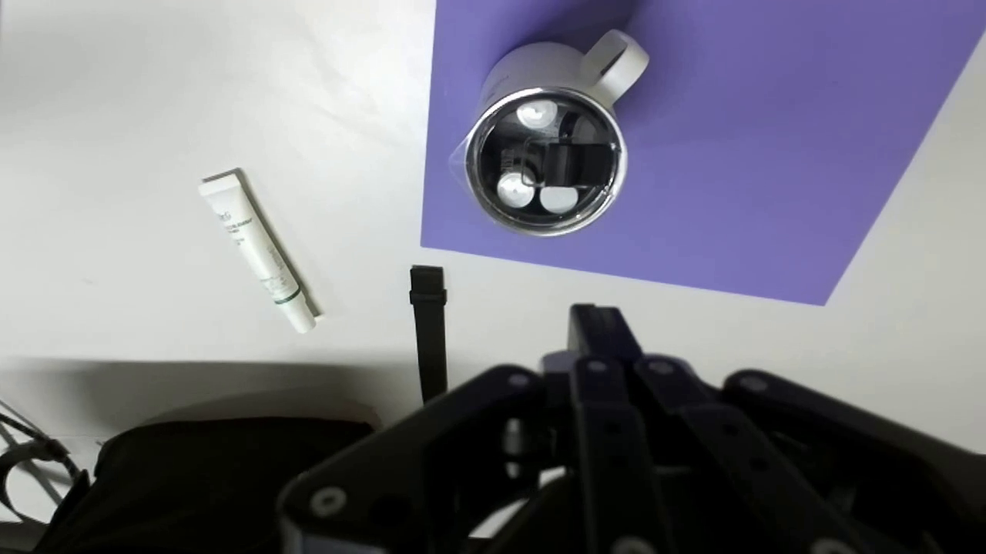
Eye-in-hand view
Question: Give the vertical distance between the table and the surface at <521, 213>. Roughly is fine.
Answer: ~9 cm.

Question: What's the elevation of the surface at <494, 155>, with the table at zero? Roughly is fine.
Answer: ~9 cm.

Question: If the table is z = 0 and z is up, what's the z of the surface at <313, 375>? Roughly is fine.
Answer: ~0 cm.

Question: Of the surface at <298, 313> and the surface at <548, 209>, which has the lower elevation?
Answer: The surface at <298, 313>.

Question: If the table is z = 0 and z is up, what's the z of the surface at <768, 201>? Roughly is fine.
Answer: ~0 cm.

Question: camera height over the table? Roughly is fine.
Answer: ~38 cm.

